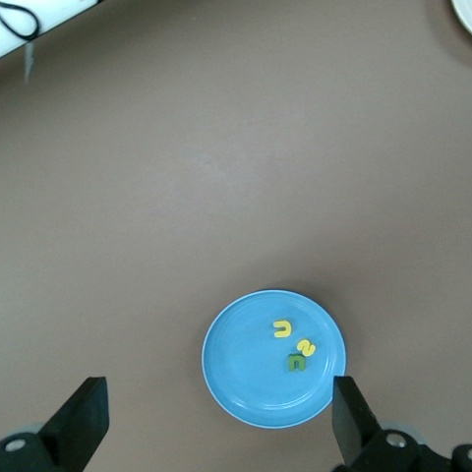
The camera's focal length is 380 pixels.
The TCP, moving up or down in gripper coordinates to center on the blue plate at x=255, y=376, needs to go 6 inches down.
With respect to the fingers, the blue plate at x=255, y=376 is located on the right.
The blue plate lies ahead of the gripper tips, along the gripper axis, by 14 inches.
